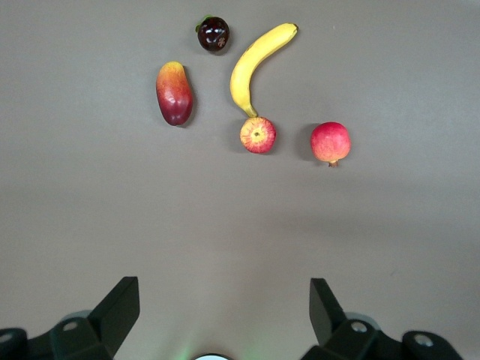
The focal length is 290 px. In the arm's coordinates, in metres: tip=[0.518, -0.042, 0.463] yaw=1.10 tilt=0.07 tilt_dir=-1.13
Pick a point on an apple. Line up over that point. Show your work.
Apple: at (257, 133)
Spot straight below the gripper: (246, 181)
Offset right in the image ≈ 0.025 m
Offset up in the image ≈ 0.101 m
Image right, in the arm's axes = (cos(yaw), sin(yaw)) = (cos(1.10), sin(1.10)) = (0.454, 0.891)
Image up, in the arm's axes = (-sin(yaw), cos(yaw)) = (-0.891, 0.454)
Move = offset right × image right + offset up × image up = 0.025 × (0.454, 0.891) + 0.101 × (-0.891, 0.454) = (-0.079, 0.068) m
New position = tip + move = (0.518, -0.042) + (-0.079, 0.068) = (0.439, 0.026) m
Distance to move = √((-0.079)² + 0.068²) = 0.104 m
Already lined up (within 0.02 m)? 0.104 ≥ 0.02, so no
